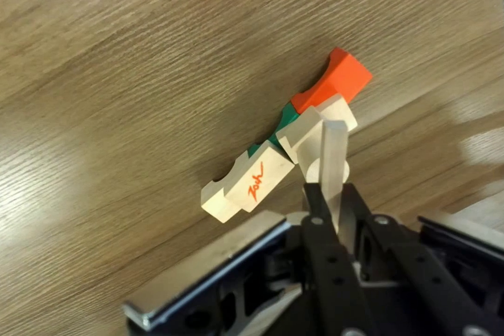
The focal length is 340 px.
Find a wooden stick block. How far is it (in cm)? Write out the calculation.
Location: (268, 167)
Edges: (232, 202), (282, 151)
Apparent size = sqrt((282 - 232)^2 + (202 - 151)^2) = 71 px
True size: about 6.2 cm
Depth = focal length * true size / apparent size = 340 * 6.2 / 71 = 29.7 cm
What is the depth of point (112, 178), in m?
0.310
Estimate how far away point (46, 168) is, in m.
0.296
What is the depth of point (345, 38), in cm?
28.0
